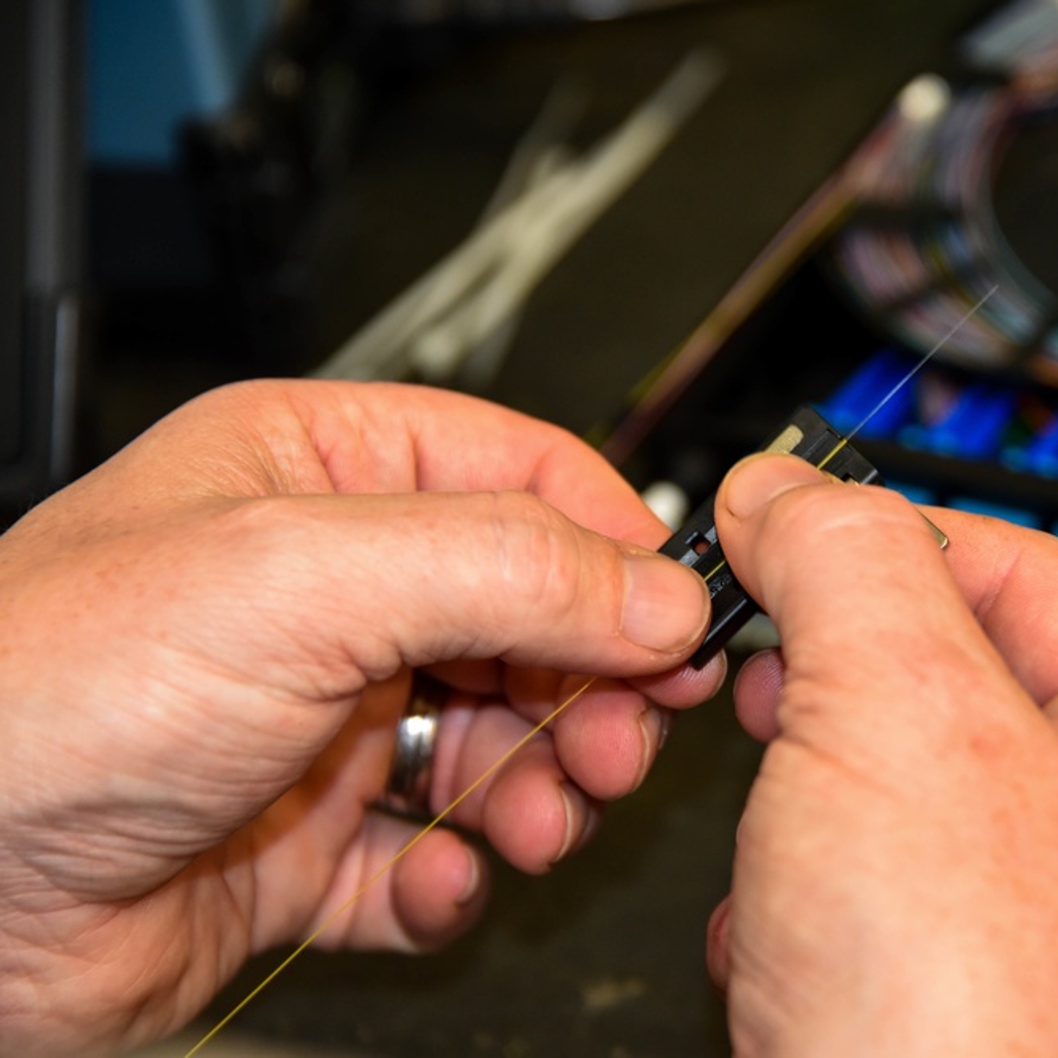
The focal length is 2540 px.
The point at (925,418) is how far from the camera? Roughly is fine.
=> About 0.45 m.
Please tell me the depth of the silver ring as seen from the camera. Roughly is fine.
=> About 0.38 m.
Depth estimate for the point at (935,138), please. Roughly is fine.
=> About 0.51 m.
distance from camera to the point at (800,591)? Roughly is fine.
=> About 0.31 m.
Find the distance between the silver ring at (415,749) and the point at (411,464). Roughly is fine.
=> About 0.04 m.
